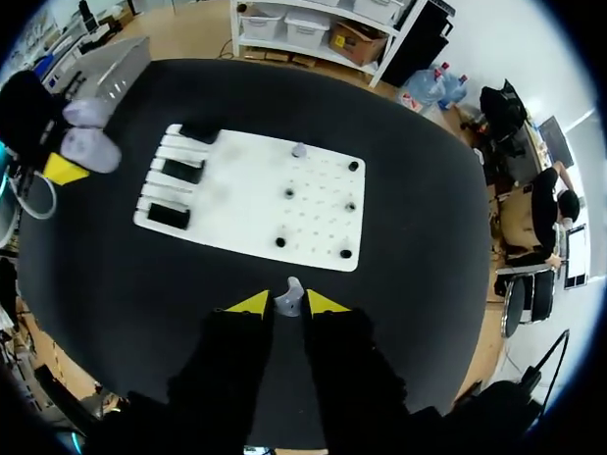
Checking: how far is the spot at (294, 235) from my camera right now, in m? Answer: 0.244
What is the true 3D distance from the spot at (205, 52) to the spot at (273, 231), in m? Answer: 1.899
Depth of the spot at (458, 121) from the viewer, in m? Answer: 1.460
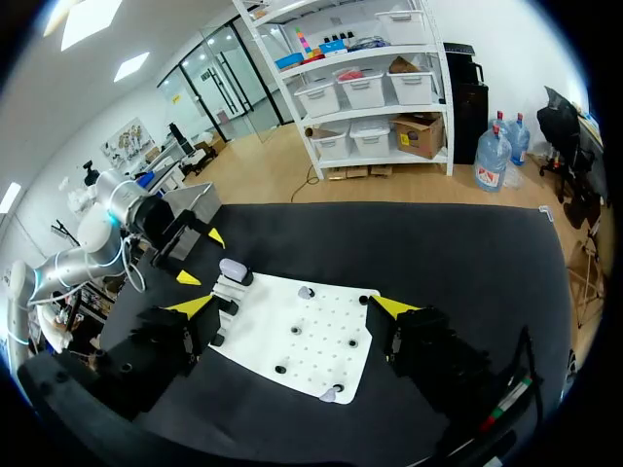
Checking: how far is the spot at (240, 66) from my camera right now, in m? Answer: 2.641
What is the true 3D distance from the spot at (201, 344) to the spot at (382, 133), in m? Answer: 1.556
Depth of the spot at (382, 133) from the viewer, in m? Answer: 1.294
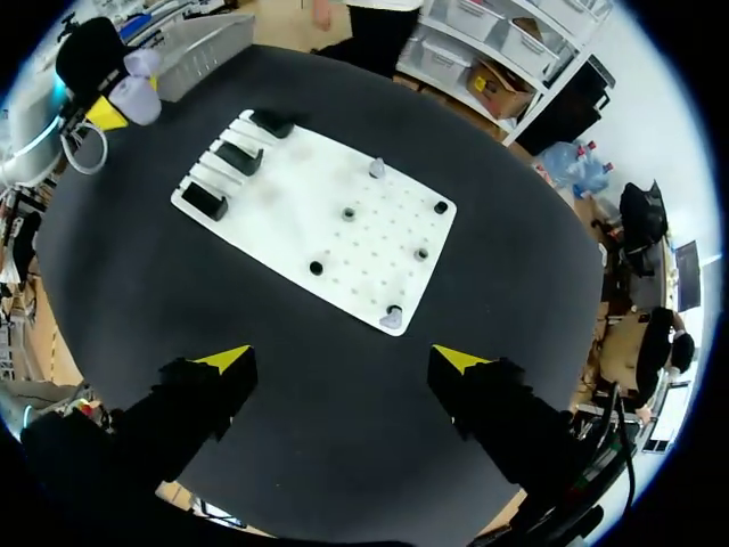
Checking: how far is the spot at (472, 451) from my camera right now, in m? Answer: 0.197
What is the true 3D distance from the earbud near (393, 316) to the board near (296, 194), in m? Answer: 0.150
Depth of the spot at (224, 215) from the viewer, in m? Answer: 0.221
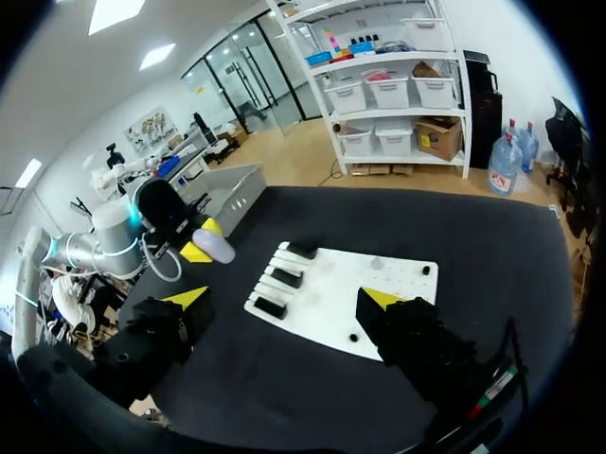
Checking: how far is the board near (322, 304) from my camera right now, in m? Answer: 0.283
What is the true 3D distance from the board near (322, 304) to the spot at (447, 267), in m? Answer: 0.207
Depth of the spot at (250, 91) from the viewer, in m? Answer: 3.352
